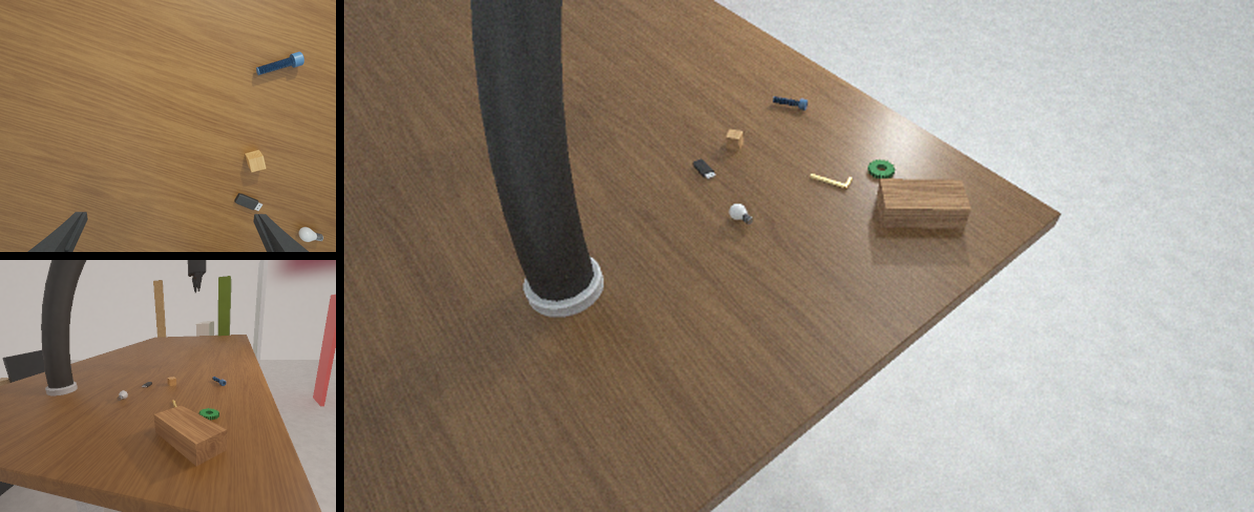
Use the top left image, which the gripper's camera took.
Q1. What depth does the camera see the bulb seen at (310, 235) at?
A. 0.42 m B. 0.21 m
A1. A.

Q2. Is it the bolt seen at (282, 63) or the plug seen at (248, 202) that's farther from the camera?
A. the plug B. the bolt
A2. A.

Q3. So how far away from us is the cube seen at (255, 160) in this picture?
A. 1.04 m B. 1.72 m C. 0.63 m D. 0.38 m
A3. D.

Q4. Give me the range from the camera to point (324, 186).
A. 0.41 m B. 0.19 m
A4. A.

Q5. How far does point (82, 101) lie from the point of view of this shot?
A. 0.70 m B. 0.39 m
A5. B.

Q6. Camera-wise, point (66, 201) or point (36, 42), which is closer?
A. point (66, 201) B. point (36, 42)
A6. B.

